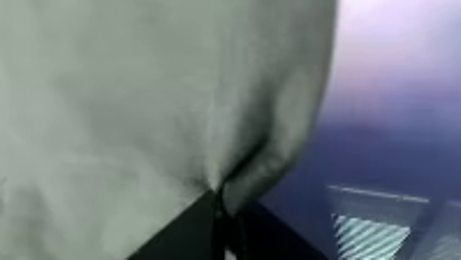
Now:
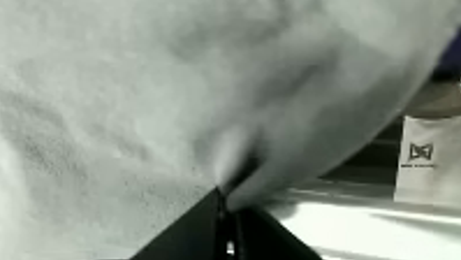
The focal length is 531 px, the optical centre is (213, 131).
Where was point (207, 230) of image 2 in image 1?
on the gripper
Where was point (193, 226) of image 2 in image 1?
on the gripper
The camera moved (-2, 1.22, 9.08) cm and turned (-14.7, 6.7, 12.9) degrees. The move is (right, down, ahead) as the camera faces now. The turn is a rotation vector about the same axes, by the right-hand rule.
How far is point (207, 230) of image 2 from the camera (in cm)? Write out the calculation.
In image 1: it moves with the camera, so can't triangulate
Depth ≈ 13.0 cm
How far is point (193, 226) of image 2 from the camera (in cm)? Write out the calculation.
In image 1: it moves with the camera, so can't triangulate
Depth ≈ 13.3 cm
